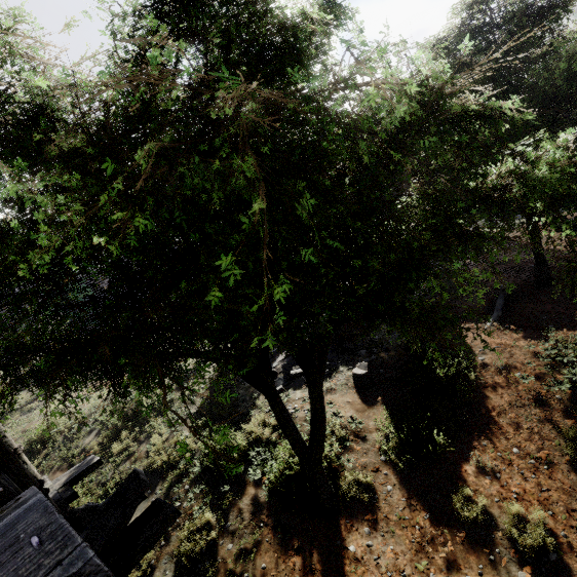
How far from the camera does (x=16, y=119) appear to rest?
9.78 ft

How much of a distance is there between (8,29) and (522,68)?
10684 millimetres

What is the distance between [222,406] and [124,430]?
3331 millimetres

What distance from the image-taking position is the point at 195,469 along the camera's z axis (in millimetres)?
7946

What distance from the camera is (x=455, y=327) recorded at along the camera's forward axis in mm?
5105

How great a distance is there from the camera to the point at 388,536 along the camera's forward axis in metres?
5.88

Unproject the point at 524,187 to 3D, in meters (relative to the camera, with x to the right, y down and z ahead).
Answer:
(2.70, -1.16, 3.81)

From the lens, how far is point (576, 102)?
7.58m

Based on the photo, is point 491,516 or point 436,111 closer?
point 436,111

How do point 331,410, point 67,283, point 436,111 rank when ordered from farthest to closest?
point 331,410 → point 67,283 → point 436,111

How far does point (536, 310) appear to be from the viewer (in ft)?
32.6

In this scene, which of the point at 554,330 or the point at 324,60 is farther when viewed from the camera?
the point at 554,330

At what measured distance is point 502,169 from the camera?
487cm

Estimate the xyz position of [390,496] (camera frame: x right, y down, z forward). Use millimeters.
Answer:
(1951, 3989, 6377)

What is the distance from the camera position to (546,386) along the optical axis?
7.50 metres

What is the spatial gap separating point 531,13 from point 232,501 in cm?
1218

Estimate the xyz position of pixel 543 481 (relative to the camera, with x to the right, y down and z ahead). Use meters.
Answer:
(4.57, 3.46, 6.01)

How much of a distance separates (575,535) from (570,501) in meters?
0.55

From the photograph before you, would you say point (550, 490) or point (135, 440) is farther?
point (135, 440)

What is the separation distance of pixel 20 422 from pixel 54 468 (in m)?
4.94

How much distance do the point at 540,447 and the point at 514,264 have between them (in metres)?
9.16

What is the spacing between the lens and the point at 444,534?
570 centimetres

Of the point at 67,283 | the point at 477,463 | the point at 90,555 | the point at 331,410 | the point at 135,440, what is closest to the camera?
the point at 90,555
